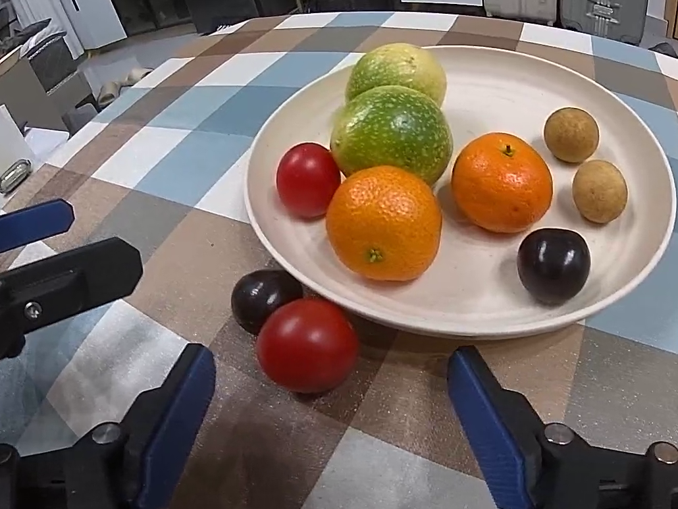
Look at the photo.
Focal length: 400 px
How far back from the lens is the red tomato at pixel (309, 343)?

13.3 cm

Width across the red tomato at pixel (309, 343), please.

3.4 cm

Report the depth value at the cream plate at pixel (473, 295).

15.9 cm

